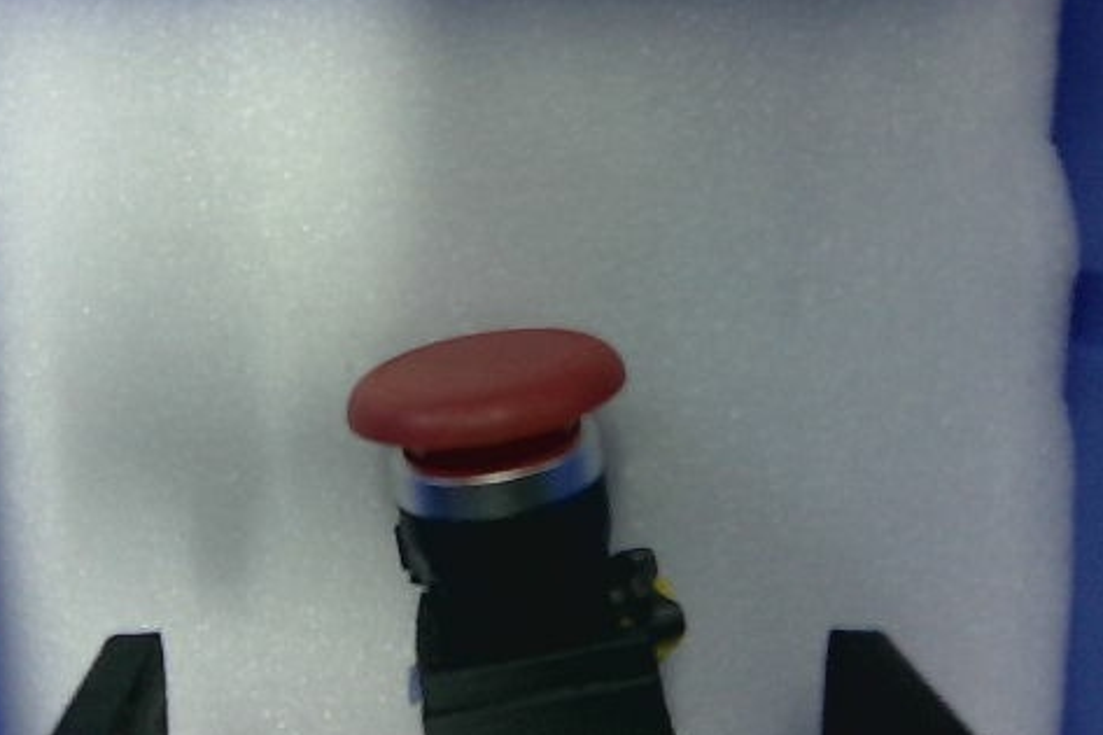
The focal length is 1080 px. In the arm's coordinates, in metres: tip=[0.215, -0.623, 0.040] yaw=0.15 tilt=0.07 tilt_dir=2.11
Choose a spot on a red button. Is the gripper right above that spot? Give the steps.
Red button: at (495, 400)
Going straight down, the gripper lands at: (505, 653)
Error right in the picture ≈ -0.002 m
Error up in the picture ≈ 0.042 m
Picture right, in the arm's axes = (cos(yaw), sin(yaw)) = (cos(0.15), sin(0.15)) = (0.989, 0.149)
Picture up, in the arm's axes = (-sin(yaw), cos(yaw)) = (-0.149, 0.989)
Move = error right × picture right + error up × picture up = -0.002 × (0.989, 0.149) + 0.042 × (-0.149, 0.989) = (-0.008, 0.041) m
Goal = tip + move = (0.215, -0.623) + (-0.008, 0.041) = (0.207, -0.582) m
Distance to move = √((-0.008)² + 0.041²) = 0.042 m
Lined up (within 0.02 m)? 0.042 ≥ 0.02, so no
